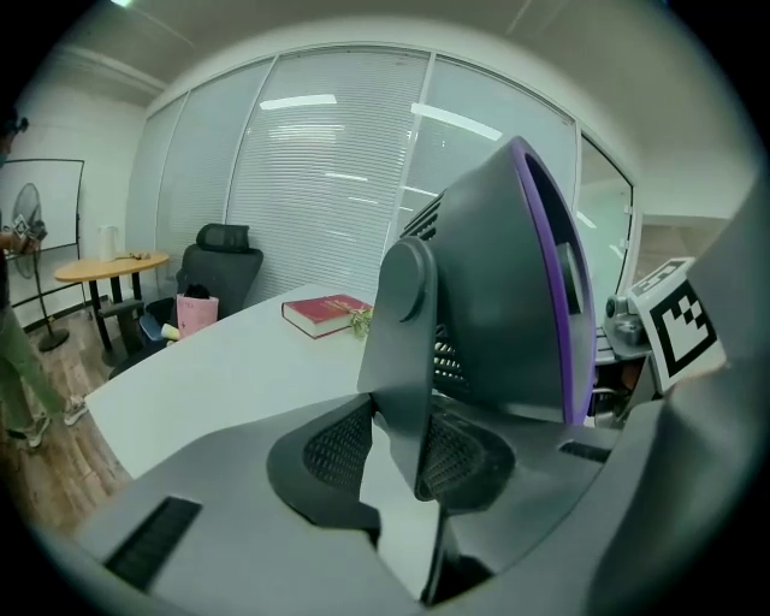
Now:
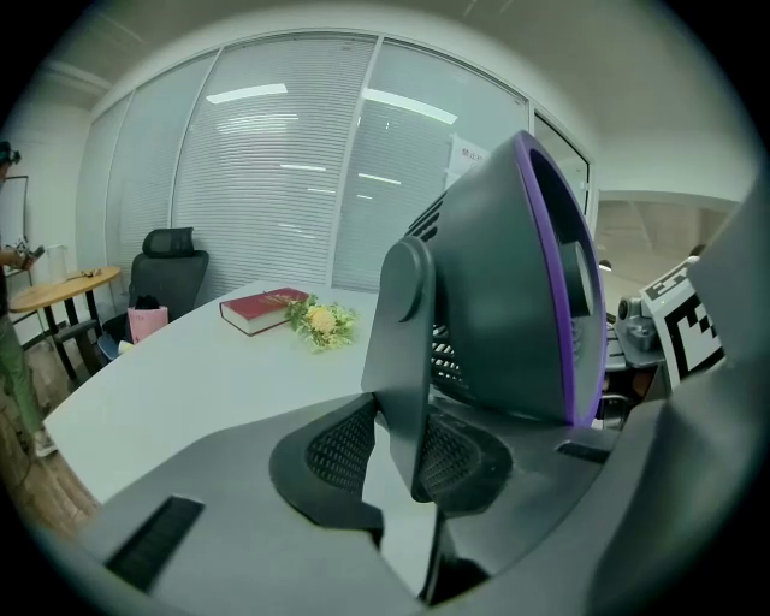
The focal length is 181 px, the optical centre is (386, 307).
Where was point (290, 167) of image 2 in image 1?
[347, 178]
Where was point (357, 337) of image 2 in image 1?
hidden
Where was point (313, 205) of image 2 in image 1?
[369, 216]
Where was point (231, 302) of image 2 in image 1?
[295, 304]
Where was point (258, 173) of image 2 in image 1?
[315, 181]
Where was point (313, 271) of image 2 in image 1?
[369, 281]
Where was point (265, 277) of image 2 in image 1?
[316, 281]
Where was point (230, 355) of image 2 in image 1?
[298, 356]
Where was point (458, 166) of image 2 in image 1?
hidden
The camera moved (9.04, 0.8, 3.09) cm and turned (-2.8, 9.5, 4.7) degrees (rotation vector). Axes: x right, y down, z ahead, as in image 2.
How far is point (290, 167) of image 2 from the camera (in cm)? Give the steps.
Same point in image 1: (347, 178)
Lens distortion: too large to triangulate
Depth ≈ 72.3 cm
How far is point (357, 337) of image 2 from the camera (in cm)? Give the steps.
Same point in image 1: hidden, so can't triangulate
Depth ≈ 51.5 cm
